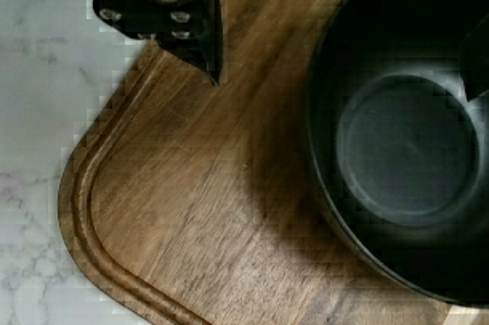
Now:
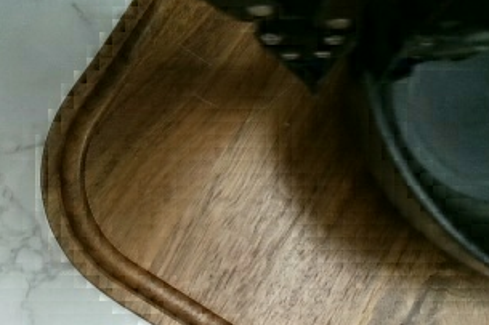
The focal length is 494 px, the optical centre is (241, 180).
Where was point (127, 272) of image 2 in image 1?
[122, 278]
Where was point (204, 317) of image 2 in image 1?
[180, 312]
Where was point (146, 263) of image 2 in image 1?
[137, 270]
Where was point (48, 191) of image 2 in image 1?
[63, 216]
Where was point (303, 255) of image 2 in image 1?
[256, 265]
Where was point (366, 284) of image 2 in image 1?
[302, 287]
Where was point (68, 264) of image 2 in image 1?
[76, 271]
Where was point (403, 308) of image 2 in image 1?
[328, 306]
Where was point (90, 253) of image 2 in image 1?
[95, 263]
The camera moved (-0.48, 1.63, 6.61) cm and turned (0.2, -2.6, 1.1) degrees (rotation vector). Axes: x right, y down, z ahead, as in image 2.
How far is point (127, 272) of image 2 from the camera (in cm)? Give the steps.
Match in image 1: (122, 278)
Lens distortion: small
With the camera's turn undone = (122, 278) rotated by (-0.2, 2.6, -1.1) degrees = (147, 281)
Parallax in x = 147 - 127 = 20 px
Pixels from centre = 147 - 241 = -94 px
Depth = (focal length · move right - pixels from centre · move ahead) / parallax = (494 · (-0.48) - (-94) · 6.61) / 20 = (-237.12 - (-621.34)) / 20 = 384.22 / 20 = 19.2 cm
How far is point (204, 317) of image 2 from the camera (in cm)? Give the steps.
Match in image 1: (180, 312)
Lens distortion: small
With the camera's turn undone = (180, 312) rotated by (-0.2, 2.6, -1.1) degrees = (205, 314)
Parallax in y = 314 - 317 = -3 px, too small to triangulate
Depth ≈ 19.5 cm
